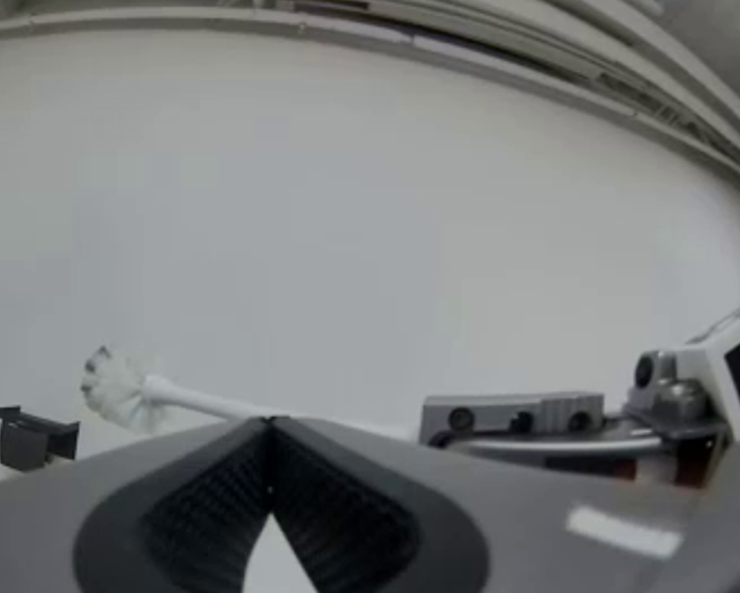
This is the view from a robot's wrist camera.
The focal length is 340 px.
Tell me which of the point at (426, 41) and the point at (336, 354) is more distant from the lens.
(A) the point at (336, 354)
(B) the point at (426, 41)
(B) the point at (426, 41)
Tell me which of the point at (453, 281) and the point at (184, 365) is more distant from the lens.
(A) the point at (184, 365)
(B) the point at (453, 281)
(B) the point at (453, 281)
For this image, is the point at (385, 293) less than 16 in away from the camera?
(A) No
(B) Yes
(A) No
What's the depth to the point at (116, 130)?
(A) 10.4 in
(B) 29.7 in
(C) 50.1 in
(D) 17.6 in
(B) 29.7 in
